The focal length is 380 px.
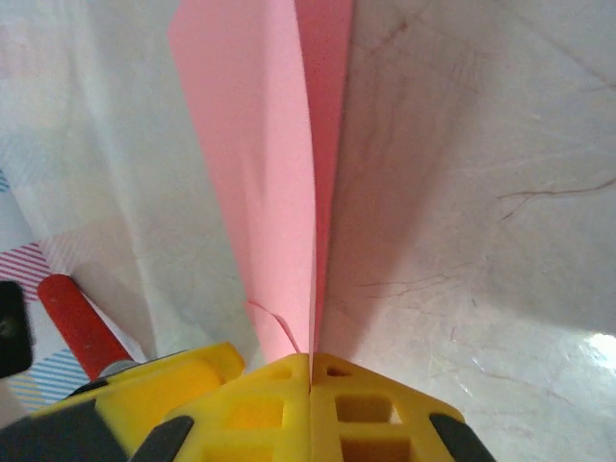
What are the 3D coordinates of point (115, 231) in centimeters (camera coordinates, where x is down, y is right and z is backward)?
(-0.1, -14.0, -28.0)

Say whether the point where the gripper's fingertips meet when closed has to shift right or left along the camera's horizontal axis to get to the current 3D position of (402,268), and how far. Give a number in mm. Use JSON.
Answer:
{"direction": "right", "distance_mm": 27}

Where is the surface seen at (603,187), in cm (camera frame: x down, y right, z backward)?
(-0.9, 5.7, -7.1)

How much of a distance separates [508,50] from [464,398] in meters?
0.093

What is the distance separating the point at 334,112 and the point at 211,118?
0.061m

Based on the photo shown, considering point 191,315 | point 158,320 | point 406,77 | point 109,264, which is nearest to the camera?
point 406,77

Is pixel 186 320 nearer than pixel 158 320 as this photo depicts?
Yes

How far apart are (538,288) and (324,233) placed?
6.3cm

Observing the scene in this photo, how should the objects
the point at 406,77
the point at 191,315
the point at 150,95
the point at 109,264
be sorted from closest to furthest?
the point at 406,77 < the point at 150,95 < the point at 191,315 < the point at 109,264

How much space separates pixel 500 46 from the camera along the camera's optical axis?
7.4 cm

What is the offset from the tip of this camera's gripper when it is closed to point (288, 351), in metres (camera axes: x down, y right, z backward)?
(0.018, -0.008, -0.074)

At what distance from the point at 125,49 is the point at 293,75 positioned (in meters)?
0.109

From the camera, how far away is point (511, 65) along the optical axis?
0.242ft

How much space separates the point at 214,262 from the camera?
0.619ft

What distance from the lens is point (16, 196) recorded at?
534 mm

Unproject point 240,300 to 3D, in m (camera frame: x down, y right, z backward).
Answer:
(0.033, -0.031, -0.184)

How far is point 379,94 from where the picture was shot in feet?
0.313

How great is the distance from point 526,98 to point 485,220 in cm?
2.8

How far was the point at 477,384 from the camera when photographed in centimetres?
10.6

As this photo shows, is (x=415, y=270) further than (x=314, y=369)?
Yes

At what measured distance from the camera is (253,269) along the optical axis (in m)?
0.164

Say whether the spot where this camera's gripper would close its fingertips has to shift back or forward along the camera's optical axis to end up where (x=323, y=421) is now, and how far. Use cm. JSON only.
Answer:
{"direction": "back", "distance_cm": 3.1}

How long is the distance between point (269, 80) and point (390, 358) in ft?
0.323

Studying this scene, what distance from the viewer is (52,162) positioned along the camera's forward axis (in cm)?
33.4

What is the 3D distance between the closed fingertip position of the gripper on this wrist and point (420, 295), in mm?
40

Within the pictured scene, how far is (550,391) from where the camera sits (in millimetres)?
92

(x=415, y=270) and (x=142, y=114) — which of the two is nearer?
(x=415, y=270)
